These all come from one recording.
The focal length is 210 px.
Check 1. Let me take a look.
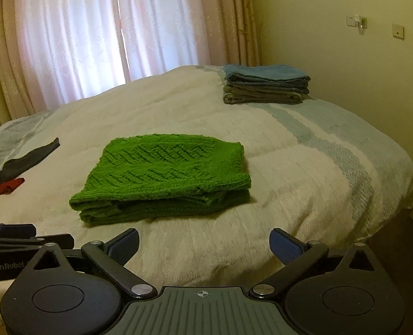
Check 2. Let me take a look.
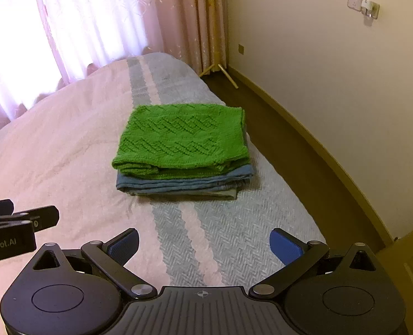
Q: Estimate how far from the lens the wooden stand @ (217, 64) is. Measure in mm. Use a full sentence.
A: Seen from the camera, the wooden stand @ (217, 64) lies at a depth of 1805 mm.
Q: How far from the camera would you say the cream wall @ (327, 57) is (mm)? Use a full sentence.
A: Relative to the camera, the cream wall @ (327, 57) sits at a depth of 892 mm.
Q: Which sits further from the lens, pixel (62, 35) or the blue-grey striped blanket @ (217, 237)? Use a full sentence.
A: Seen from the camera, of the blue-grey striped blanket @ (217, 237) and pixel (62, 35) the further one is pixel (62, 35).
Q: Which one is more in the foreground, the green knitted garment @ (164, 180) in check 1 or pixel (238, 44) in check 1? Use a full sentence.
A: When the green knitted garment @ (164, 180) in check 1 and pixel (238, 44) in check 1 are compared by distance to the camera, the closer is the green knitted garment @ (164, 180) in check 1.
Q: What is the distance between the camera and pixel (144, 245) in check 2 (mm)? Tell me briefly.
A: Pixel (144, 245) in check 2 sits 428 mm from the camera.
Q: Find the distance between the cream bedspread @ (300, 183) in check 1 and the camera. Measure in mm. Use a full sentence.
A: From where the picture was taken, the cream bedspread @ (300, 183) in check 1 is about 304 mm away.
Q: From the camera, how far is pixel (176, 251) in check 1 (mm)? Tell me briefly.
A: The depth of pixel (176, 251) in check 1 is 236 mm.
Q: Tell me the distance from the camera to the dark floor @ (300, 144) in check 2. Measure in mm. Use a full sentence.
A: The dark floor @ (300, 144) in check 2 lies at roughly 1391 mm from the camera.
